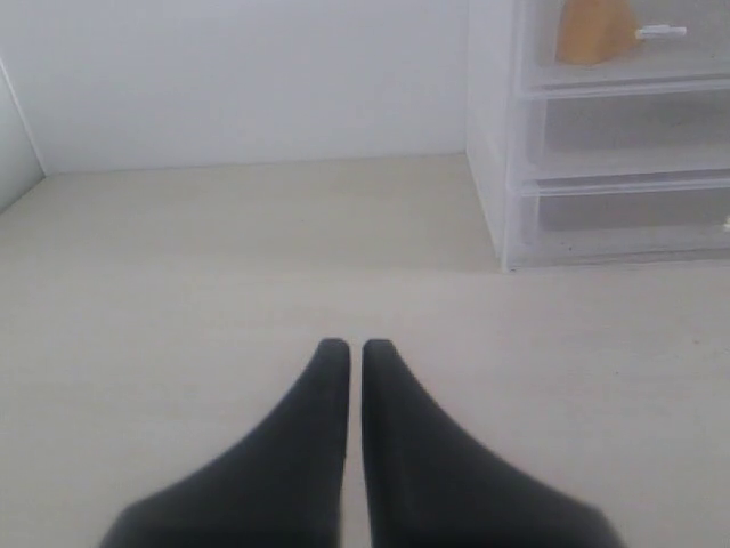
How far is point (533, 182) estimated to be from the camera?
44.0 centimetres

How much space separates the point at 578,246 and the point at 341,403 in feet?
1.355

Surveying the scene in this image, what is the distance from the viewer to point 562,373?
1.202 feet

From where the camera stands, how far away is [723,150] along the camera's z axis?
41.8 centimetres

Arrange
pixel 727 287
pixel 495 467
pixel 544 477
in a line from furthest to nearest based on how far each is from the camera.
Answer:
pixel 727 287, pixel 544 477, pixel 495 467

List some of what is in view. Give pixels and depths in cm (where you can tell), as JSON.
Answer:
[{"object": "cabinet", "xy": [605, 137]}, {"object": "sponge", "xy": [591, 31], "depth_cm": 40.8}]

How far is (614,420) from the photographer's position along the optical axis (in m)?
0.331

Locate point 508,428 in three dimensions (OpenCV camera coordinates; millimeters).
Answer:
(86, 106, 333)

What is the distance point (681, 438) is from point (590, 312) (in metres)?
0.116

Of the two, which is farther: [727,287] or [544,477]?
[727,287]

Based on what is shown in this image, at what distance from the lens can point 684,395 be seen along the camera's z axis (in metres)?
0.341

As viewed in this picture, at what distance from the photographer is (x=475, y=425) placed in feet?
1.108

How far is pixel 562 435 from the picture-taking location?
0.326 metres

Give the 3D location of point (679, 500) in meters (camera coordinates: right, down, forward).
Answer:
(0.159, 0.127, 0.285)

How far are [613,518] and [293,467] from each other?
27.3 cm

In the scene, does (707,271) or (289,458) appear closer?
(289,458)

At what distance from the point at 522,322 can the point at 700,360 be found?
0.367 feet

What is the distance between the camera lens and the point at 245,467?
0.227ft
